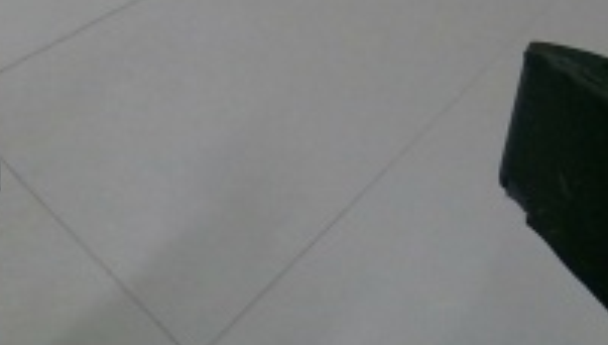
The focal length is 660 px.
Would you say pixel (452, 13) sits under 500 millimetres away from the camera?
yes
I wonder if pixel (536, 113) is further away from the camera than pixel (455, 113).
no
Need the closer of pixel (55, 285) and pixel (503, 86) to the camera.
pixel (55, 285)
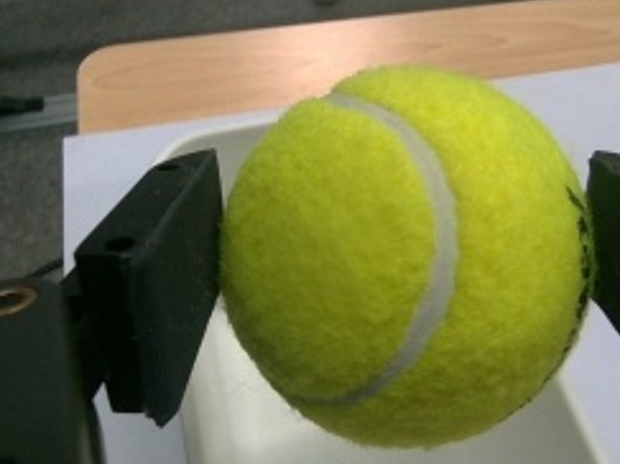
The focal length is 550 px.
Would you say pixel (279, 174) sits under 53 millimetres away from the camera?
no
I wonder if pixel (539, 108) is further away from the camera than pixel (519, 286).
yes
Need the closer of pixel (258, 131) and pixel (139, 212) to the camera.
pixel (139, 212)
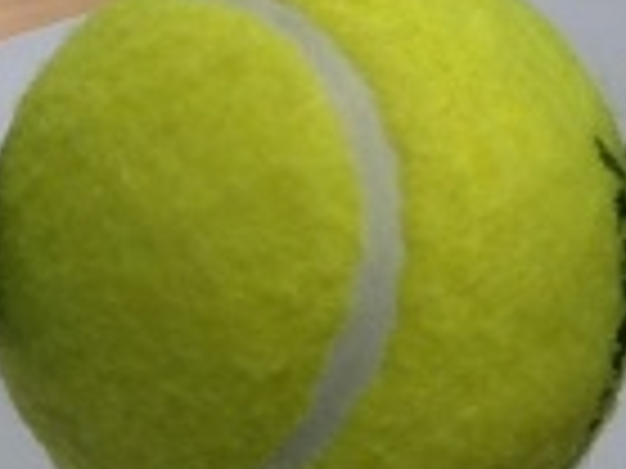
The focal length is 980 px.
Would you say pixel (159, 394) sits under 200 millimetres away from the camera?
yes
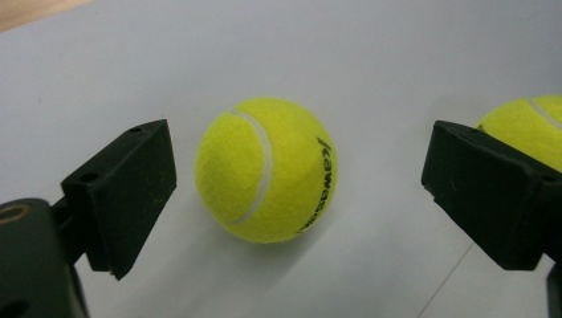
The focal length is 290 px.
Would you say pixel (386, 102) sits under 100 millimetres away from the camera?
no
